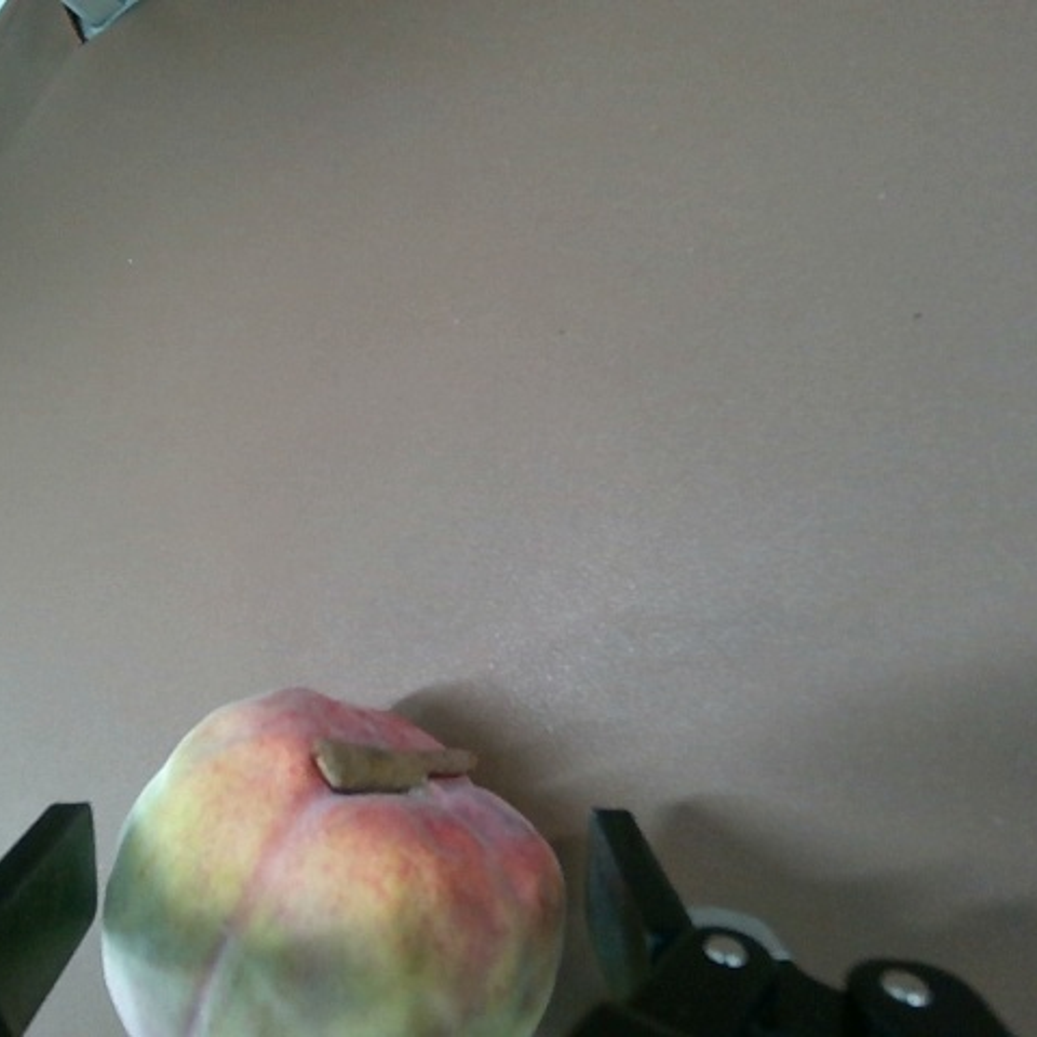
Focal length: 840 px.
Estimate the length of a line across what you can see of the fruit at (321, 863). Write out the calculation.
Actual span ≈ 7.4 cm
Edge pixels: (115, 863), (556, 863)
Apparent span = 556 - 115 = 441 px
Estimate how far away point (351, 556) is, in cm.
20.9
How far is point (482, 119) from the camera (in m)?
0.215
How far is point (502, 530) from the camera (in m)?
0.191
